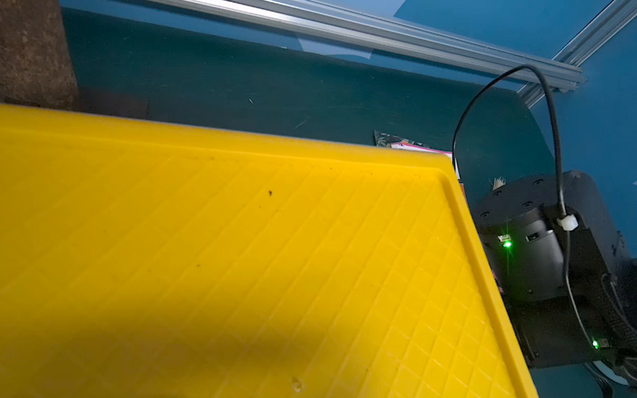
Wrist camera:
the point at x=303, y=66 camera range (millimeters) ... 475
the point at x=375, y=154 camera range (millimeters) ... 157
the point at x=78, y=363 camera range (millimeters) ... 93
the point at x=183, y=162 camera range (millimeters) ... 129
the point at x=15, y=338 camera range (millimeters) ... 91
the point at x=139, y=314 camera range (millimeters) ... 103
